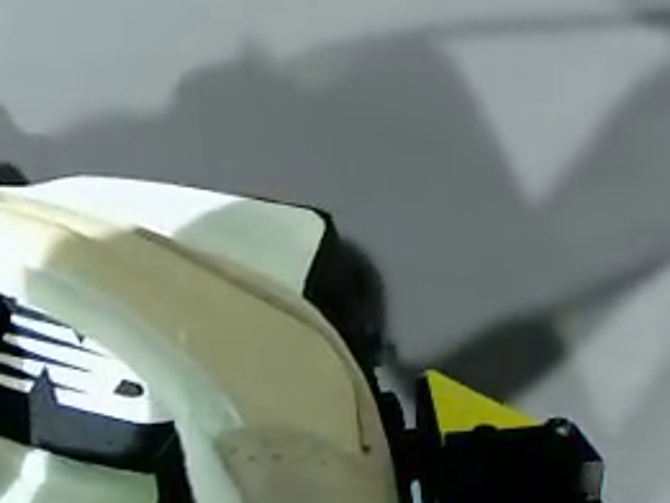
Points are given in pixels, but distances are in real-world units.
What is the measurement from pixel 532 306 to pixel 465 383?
5.3 centimetres

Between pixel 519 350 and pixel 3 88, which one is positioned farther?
pixel 519 350

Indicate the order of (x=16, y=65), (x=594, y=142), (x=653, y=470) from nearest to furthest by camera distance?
(x=16, y=65) → (x=594, y=142) → (x=653, y=470)

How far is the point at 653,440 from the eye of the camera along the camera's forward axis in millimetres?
291

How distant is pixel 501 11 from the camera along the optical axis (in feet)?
0.837

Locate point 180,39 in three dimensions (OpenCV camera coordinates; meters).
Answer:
(-0.075, -0.097, 0.235)

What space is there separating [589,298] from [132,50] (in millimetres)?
269

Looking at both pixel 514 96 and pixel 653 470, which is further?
pixel 653 470

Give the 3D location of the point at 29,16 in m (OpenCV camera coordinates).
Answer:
(-0.157, -0.109, 0.222)

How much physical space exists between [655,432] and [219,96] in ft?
1.059

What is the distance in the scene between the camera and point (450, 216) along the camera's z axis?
260mm

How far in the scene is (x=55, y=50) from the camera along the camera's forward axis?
0.226 m

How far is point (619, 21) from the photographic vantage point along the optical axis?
26.6 cm

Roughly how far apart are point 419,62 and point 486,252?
0.328 feet

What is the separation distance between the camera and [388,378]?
261mm

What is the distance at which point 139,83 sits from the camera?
0.234 m

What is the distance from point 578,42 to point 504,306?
0.152 meters

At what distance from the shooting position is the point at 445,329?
0.264 m

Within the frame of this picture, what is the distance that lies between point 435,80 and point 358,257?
94 millimetres

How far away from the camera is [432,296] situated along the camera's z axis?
26.2cm

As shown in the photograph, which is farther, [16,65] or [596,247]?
[596,247]

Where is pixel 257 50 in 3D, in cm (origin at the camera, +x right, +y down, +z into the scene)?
(-3.8, -9.3, 24.0)

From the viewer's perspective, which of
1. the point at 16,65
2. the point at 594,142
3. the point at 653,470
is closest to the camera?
the point at 16,65
